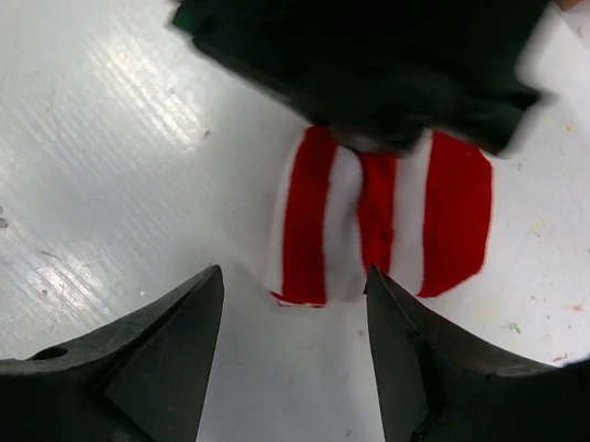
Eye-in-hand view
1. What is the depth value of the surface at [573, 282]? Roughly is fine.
approximately 21 centimeters
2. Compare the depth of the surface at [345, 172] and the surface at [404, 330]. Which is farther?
the surface at [345, 172]
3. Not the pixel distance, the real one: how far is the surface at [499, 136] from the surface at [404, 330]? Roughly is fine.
approximately 4 centimeters
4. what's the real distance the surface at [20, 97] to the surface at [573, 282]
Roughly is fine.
approximately 26 centimeters
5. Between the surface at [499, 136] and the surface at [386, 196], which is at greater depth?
the surface at [386, 196]
